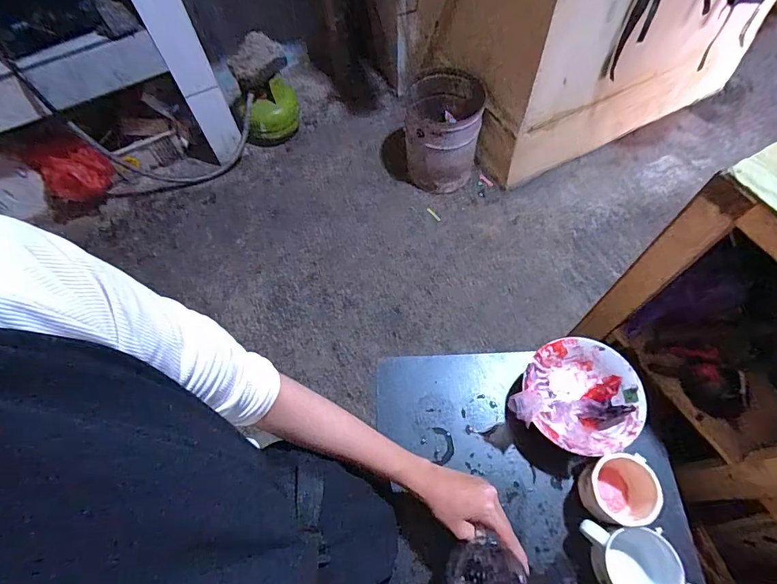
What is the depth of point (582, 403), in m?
0.56
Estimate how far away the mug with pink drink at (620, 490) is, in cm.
54.2
